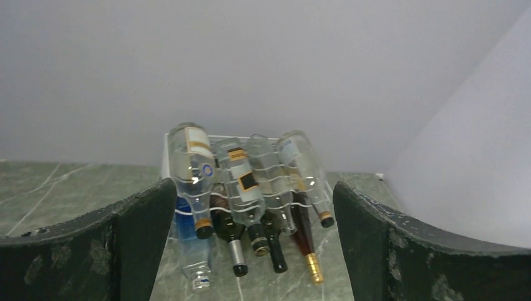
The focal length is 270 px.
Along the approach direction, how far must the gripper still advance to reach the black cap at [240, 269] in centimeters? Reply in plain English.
7.6 centimetres along the approach axis.
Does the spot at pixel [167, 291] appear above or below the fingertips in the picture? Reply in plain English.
The spot at pixel [167, 291] appears below the fingertips in the picture.
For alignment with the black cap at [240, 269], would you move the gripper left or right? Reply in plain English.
That's left.
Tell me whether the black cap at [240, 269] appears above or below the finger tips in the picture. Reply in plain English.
In the picture, the black cap at [240, 269] is below the finger tips.
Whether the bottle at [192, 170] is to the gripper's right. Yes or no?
No.
